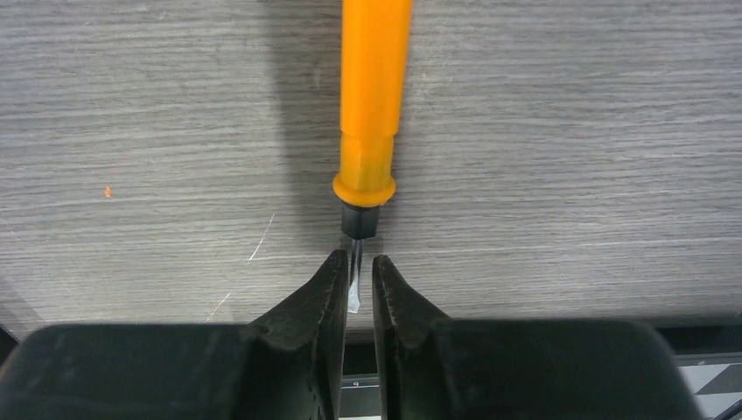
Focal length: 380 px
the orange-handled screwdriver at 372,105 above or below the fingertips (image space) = above
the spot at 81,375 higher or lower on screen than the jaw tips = lower
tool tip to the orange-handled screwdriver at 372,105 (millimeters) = 69
